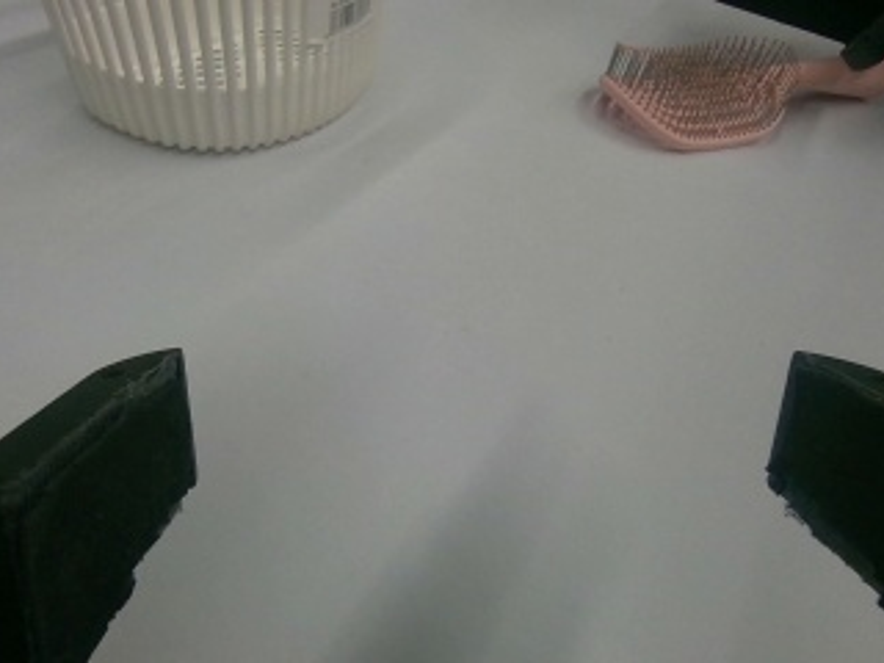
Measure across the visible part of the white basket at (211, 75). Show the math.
Real span: about 13.0 cm
Opposite edges: (70, 74), (371, 74)
Span in the image = 371 - 70 = 301 px
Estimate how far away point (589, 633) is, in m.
0.157
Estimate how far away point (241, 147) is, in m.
0.266
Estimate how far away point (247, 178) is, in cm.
25.5
